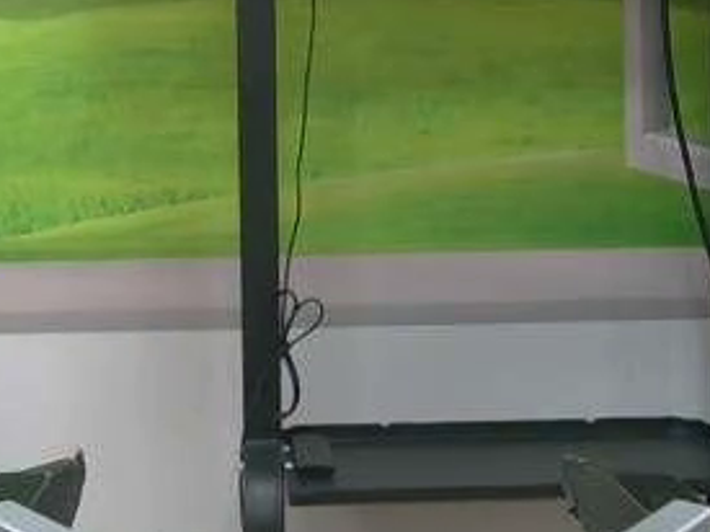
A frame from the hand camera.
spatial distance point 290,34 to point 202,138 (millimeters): 158
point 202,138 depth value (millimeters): 1171
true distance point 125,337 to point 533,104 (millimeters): 551
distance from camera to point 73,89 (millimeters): 1158
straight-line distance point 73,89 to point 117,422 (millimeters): 398
